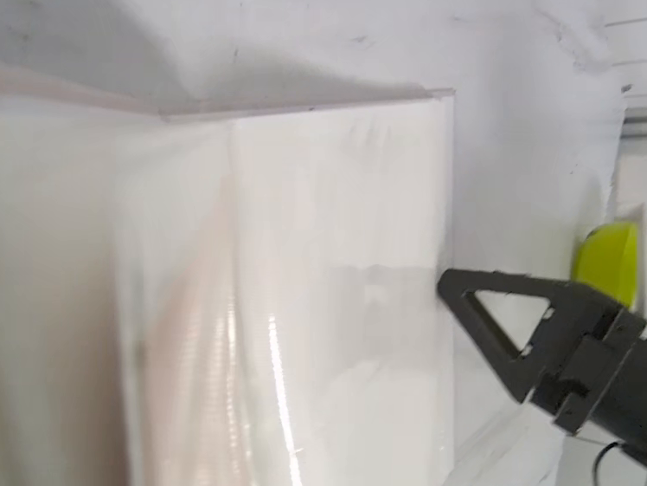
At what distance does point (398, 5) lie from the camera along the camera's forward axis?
30.2 cm

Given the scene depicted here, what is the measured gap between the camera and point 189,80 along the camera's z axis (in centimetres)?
19.6

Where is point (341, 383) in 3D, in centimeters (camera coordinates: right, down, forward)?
(0.8, 6.3, 27.0)

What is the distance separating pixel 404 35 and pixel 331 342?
5.86 inches

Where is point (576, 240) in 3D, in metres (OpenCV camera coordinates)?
(0.277, 0.003, 0.677)

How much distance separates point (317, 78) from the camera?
0.825ft

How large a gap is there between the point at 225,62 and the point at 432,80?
160 millimetres

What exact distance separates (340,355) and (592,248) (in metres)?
0.477

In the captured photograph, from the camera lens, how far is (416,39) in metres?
0.321

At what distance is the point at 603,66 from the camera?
0.687 metres

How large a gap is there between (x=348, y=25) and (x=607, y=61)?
528mm

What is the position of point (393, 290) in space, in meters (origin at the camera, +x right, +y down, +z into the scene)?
(0.037, 0.026, 0.313)

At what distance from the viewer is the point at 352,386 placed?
28.2cm

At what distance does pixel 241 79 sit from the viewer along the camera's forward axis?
215mm

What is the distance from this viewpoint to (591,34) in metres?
0.629

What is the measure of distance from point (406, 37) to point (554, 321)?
15.3 centimetres

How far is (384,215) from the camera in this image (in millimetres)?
295
